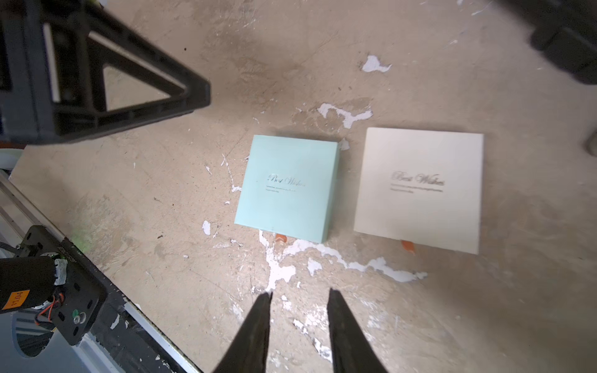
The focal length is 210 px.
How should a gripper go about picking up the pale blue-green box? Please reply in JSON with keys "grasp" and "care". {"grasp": "close the fingers on two opposite sides of the box", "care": "squeeze gently so the box is not crushed or dented"}
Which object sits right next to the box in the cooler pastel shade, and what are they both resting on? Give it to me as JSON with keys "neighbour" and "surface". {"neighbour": "a whitish box with dark lettering", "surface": "a worn brownish surface with pale chipped patches"}
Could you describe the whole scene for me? Two squarish boxes with printed lettering lie side by side on a worn, brownish surface marked with pale chipped patches. Black gripper parts reach in from the edges of the view. Some dark equipment with wires is visible at the lower left.
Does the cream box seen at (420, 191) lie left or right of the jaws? right
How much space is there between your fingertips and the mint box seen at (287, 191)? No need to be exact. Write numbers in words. twelve centimetres
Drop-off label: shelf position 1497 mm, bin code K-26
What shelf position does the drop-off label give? The label gives a shelf position of 1497 mm.
